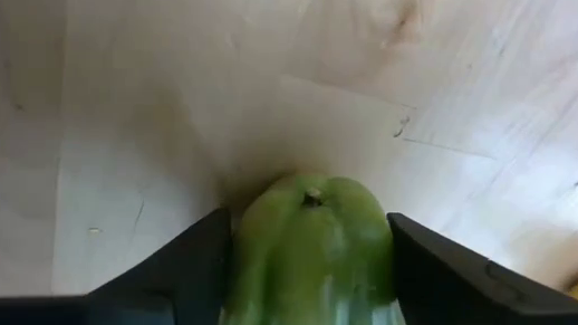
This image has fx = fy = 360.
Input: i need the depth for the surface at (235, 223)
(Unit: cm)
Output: 11.5 cm
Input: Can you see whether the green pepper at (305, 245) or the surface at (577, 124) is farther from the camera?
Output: the surface at (577, 124)
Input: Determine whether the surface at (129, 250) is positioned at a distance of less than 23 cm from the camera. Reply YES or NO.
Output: YES
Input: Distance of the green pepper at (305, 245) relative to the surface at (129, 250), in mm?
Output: 60 mm
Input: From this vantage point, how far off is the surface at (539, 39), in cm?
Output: 10.7 cm
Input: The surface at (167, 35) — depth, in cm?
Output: 7.7 cm
